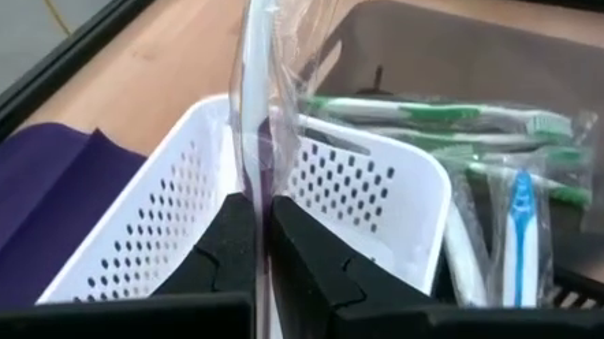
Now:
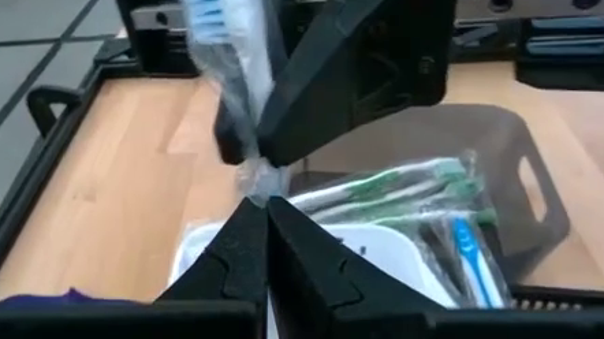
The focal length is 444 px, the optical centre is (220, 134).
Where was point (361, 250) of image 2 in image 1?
[388, 173]
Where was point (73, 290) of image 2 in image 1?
[98, 131]
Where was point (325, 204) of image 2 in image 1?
[372, 119]
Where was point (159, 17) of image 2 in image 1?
out of view
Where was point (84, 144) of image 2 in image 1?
[162, 7]
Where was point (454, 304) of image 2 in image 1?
[475, 263]
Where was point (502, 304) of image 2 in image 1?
[536, 282]
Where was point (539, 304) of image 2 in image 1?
[590, 303]
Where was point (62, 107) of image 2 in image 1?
out of view
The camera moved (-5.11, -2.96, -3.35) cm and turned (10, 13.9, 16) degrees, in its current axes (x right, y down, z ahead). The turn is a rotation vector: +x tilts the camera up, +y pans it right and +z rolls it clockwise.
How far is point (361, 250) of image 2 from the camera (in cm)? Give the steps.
Match in image 1: (388, 173)
Lens distortion: small
With the camera's turn undone = (388, 173) rotated by (-10, -13.9, -16) degrees = (291, 216)
Shift in x = 291 − 361 = -70 px
Pixels from centre = 291 − 220 = 71 px
Depth = (focal length × move right − pixels from centre × move ahead) / shift = (444 × (-5.11) − 71 × (-3.35)) / (-70) = (-2268.84 − (-237.85)) / (-70) = -2030.99 / (-70) = 29.0 cm
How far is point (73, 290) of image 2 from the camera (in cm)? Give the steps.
Match in image 1: (98, 131)
Lens distortion: small
With the camera's turn undone = (98, 131) rotated by (-10, -13.9, -16) degrees = (-16, 267)
Shift in x = -16 − 73 = -89 px
Pixels from centre = -16 − 220 = -236 px
Depth = (focal length × move right − pixels from centre × move ahead) / shift = (444 × (-5.11) − (-236) × (-3.35)) / (-89) = (-2268.84 − 790.6) / (-89) = -3059.44 / (-89) = 34.4 cm
